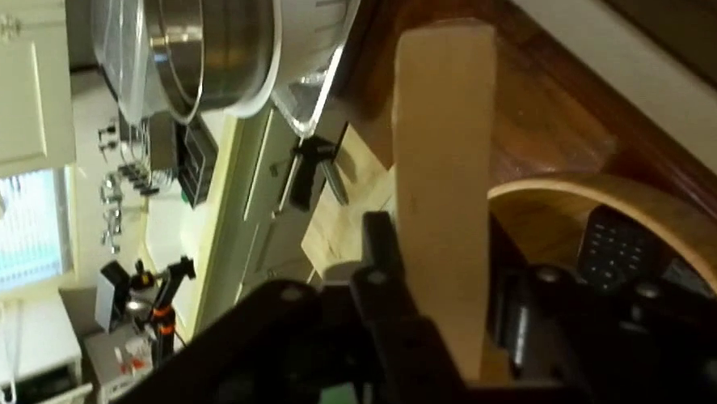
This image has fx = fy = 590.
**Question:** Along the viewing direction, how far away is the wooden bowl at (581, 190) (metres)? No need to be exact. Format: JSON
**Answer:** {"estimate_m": 0.43}

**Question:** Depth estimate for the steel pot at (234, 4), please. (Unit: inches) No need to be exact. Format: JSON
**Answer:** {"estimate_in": 23}

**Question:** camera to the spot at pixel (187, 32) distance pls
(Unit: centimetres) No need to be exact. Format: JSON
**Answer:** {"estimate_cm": 74}

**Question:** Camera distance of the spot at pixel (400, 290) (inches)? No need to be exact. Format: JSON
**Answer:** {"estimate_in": 5}

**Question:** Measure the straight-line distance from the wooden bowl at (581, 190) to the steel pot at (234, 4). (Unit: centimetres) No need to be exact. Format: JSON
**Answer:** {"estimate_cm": 38}

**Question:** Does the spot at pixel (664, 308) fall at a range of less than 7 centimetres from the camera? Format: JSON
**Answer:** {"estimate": false}

